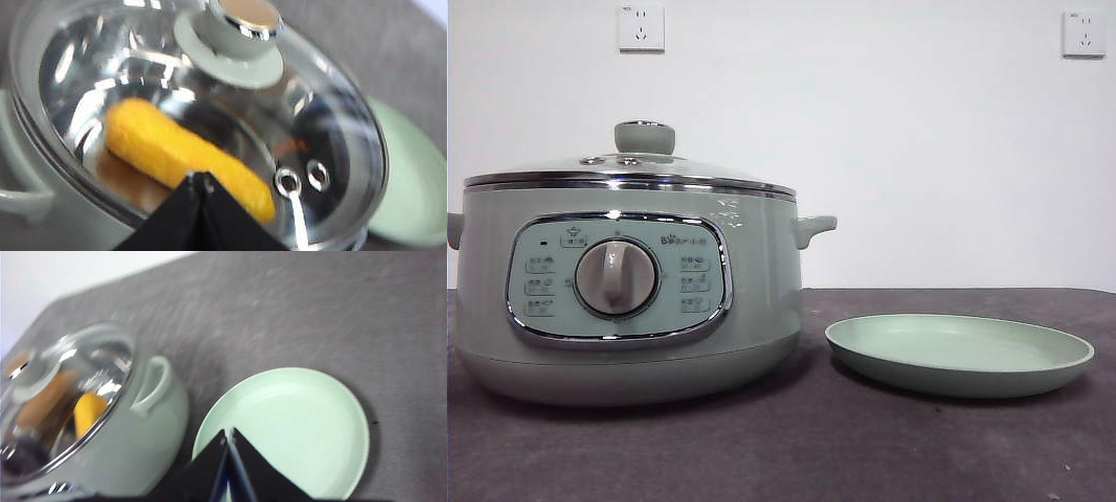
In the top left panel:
The side of the gripper that the corn at [179, 156] is on is the left.
Only counting the approach direction, the corn at [179, 156] is forward of the fingertip plane by 18.6 cm.
